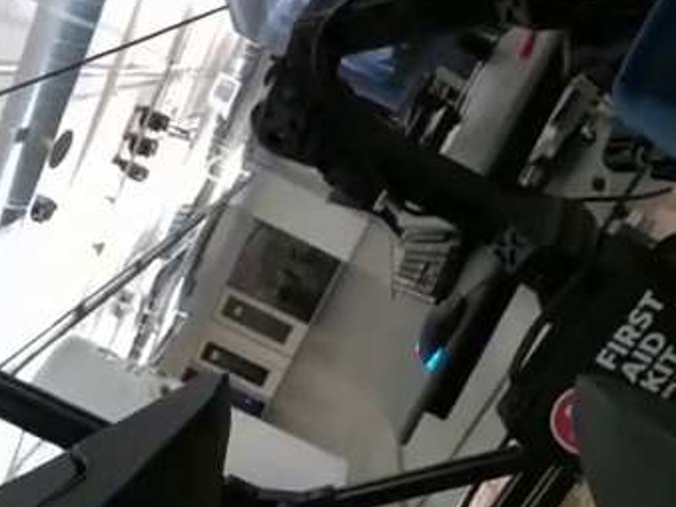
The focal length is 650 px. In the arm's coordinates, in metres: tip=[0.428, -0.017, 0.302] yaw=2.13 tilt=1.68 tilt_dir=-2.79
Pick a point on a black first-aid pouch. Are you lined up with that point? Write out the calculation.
Black first-aid pouch: pixel (657, 328)
Spot straight below the gripper: right of the picture
Gap right in the picture ≈ 0.052 m (measured parallel to the ground, though from here the point appears left of the landing spot)
Gap up in the picture ≈ 0.345 m
Picture right, in the arm's axes = (cos(yaw), sin(yaw)) = (cos(2.13), sin(2.13)) = (-0.531, 0.848)
Picture up, in the arm's axes = (-sin(yaw), cos(yaw)) = (-0.848, -0.531)
Move = gap right · picture right + gap up · picture up = 0.052 · (-0.531, 0.848) + 0.345 · (-0.848, -0.531) = (-0.320, -0.139) m
New position = tip + move = (0.428, -0.017) + (-0.320, -0.139) = (0.108, -0.156) m
Length of the move = √((-0.320)² + (-0.139)²) = 0.349 m
Lined up (within 0.02 m)? 0.349 ≥ 0.02, so no
